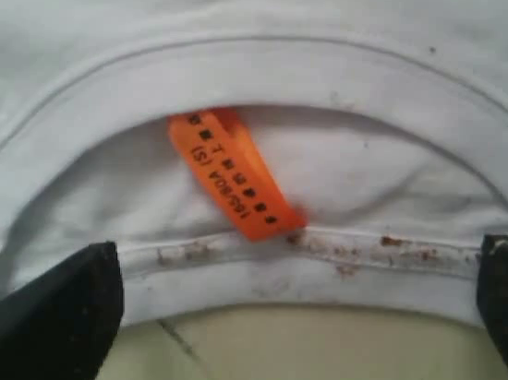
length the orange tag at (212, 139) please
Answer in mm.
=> 40
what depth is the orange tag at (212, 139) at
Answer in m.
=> 0.121
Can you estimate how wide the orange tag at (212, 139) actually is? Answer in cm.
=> 1.7
